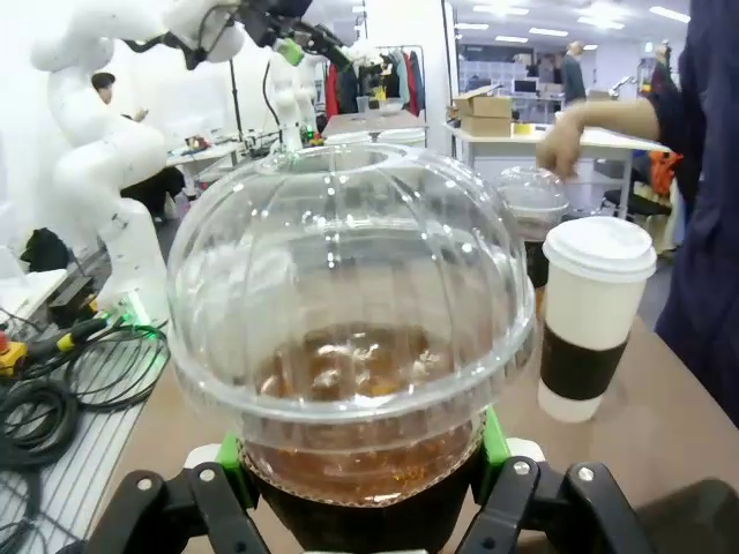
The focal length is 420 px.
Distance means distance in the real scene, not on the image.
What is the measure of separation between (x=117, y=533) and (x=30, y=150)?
3190mm

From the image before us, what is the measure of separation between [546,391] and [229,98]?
260.8 cm

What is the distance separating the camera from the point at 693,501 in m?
0.21

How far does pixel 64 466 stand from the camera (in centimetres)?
46.6

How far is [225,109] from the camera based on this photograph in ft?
7.72

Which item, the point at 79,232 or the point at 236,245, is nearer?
the point at 236,245

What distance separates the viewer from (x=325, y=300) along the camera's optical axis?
0.08 m

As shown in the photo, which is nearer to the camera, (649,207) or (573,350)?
(573,350)

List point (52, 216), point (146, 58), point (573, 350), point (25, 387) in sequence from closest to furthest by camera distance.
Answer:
1. point (573, 350)
2. point (25, 387)
3. point (146, 58)
4. point (52, 216)

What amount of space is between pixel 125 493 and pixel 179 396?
0.36 meters

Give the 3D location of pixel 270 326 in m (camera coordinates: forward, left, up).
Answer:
(0.084, 0.020, -0.008)

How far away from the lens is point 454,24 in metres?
4.46

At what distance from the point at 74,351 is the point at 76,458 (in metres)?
0.26

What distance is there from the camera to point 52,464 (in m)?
0.47

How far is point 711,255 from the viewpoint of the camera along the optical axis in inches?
14.17

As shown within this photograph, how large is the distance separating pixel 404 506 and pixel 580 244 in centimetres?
24.4

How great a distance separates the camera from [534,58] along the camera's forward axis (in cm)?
498.0

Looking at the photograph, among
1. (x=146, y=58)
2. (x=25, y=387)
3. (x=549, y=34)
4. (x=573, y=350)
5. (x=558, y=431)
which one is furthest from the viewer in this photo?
(x=549, y=34)

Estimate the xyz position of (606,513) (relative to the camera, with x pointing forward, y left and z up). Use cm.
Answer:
(7.2, -5.2, -5.0)

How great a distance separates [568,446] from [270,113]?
2.63m

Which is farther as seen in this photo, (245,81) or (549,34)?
(549,34)

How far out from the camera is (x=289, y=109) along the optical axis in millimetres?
2219

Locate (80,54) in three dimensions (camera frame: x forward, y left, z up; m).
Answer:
(0.614, 0.600, 0.482)
